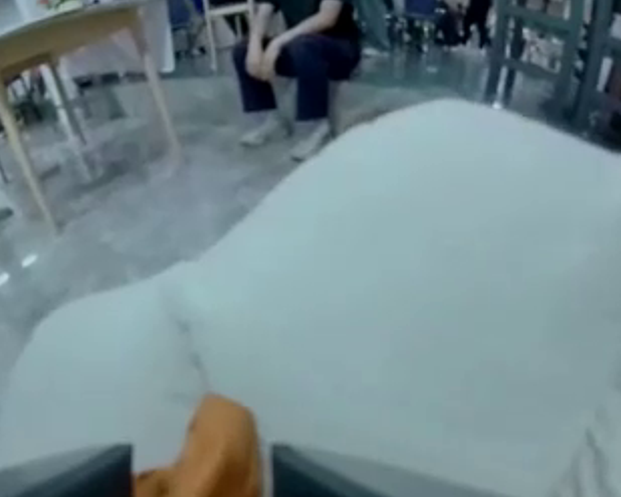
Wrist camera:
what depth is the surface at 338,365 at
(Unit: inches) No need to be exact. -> roughly 4 in
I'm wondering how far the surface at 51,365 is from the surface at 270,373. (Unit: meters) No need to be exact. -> roughly 0.14 m
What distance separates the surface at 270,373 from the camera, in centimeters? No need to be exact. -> roughly 11 cm
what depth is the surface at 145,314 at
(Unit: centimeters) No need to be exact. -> roughly 14 cm
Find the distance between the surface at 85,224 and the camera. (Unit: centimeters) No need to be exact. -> roughly 95 cm
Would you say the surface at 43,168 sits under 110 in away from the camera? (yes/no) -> yes
